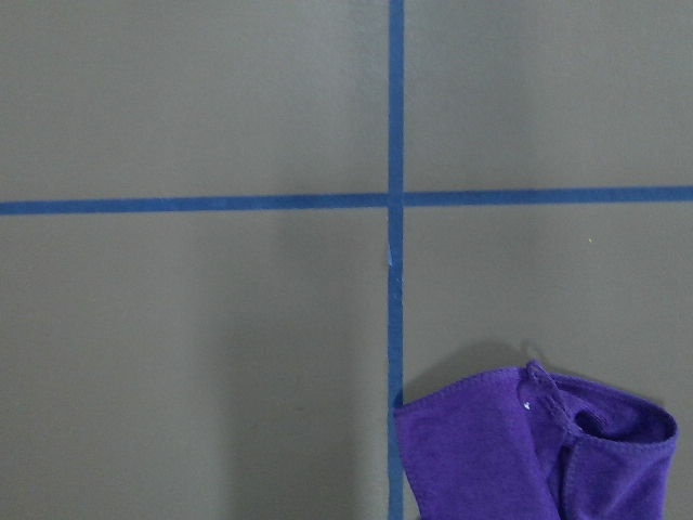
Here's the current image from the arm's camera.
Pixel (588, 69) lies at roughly thirteen inches from the camera.
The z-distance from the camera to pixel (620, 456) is eleven inches.
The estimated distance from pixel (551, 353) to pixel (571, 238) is three inches.
